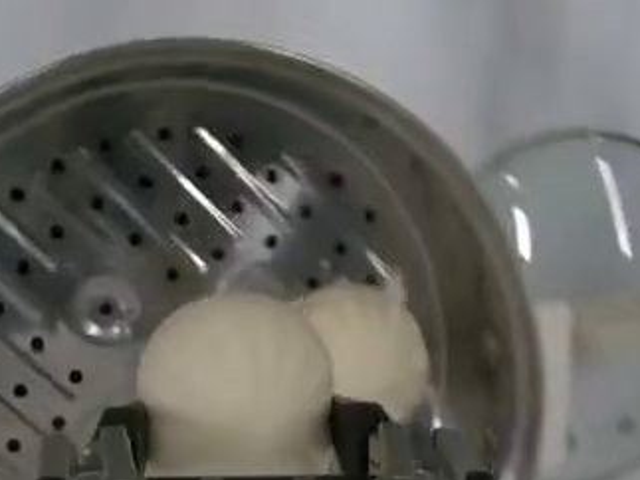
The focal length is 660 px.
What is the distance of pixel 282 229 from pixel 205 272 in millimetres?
44

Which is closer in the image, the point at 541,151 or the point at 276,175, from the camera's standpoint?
the point at 276,175

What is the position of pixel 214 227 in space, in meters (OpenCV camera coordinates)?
(-0.052, -0.006, 0.317)

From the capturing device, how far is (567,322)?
32.5 cm

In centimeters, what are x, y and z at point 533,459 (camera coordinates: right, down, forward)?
(9.2, 9.6, 30.1)

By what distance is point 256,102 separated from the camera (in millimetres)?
315

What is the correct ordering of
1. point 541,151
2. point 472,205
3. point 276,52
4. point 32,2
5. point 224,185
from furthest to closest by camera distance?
1. point 541,151
2. point 32,2
3. point 224,185
4. point 472,205
5. point 276,52

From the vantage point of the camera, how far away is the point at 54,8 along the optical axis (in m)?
0.422

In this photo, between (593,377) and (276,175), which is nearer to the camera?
(276,175)

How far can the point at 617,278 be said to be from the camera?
573 millimetres

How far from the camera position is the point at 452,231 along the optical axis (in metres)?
0.320

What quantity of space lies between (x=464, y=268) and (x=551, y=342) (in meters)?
0.052

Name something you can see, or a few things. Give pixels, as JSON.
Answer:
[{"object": "baozi", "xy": [234, 385]}]

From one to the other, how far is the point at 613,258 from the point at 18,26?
1.601ft

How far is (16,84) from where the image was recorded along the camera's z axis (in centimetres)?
22.1

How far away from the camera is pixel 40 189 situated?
11.36 inches

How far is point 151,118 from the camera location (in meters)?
0.303

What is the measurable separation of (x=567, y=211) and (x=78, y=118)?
1.328 ft
